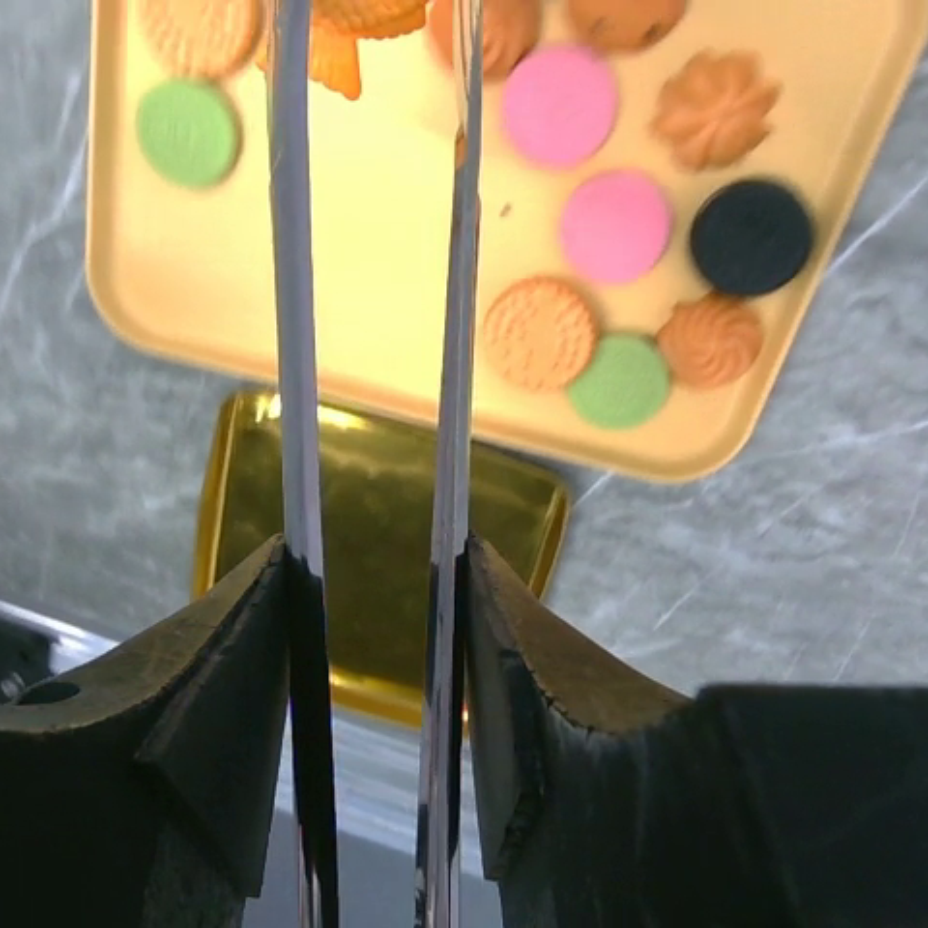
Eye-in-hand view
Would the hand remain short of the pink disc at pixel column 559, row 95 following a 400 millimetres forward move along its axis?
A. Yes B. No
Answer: B.
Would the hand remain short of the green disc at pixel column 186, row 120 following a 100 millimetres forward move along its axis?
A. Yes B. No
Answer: A.
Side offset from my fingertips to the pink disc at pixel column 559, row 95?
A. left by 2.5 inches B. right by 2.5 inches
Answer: B.
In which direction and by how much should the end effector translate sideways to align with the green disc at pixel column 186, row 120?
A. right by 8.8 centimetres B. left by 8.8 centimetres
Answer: B.
